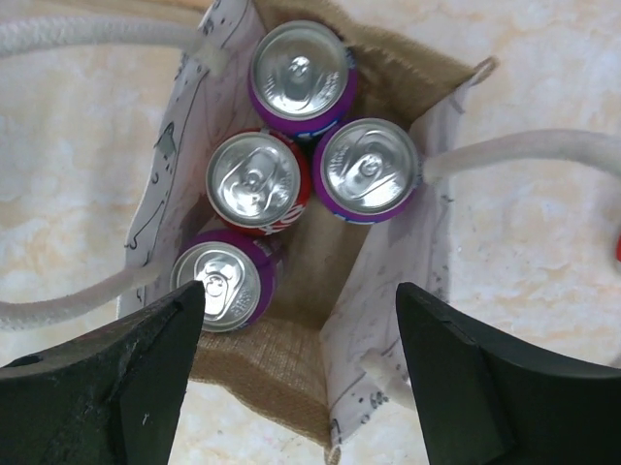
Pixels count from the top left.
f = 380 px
Operator: How far back from the lens is the white handle at (46, 33) in centimeters? Leave out the unit.
Robot: 12.9
Operator: Jaw opening for the red can at (259, 183) in centimeters? Leave out the unit.
Robot: 6.0
Operator: What's the range from the camera to the red can at (259, 183) in centimeters? Leave out the unit.
Robot: 21.7
Operator: gripper aperture needed for the purple can at (303, 77) in centimeters? Leave out the unit.
Robot: 6.0
